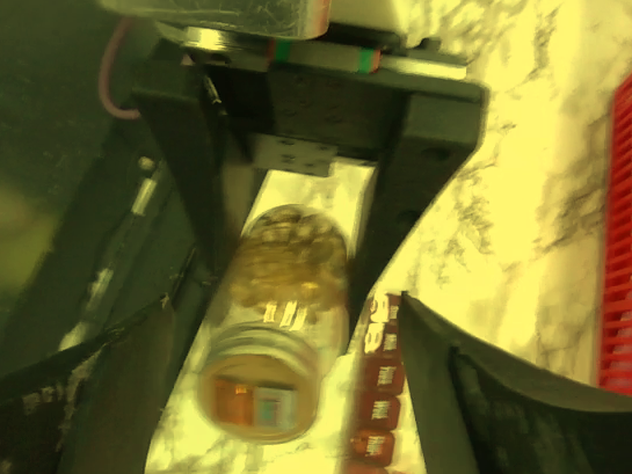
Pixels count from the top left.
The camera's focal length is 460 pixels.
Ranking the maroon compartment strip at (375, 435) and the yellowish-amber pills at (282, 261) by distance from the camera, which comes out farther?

the maroon compartment strip

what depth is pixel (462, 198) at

18.1 inches

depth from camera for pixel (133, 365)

4.4 inches

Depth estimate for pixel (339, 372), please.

15.9 inches

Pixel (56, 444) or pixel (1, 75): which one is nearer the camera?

pixel (56, 444)

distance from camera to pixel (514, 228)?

18.0 inches

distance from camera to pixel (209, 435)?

15.0 inches

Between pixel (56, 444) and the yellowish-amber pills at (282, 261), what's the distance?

4.0 inches

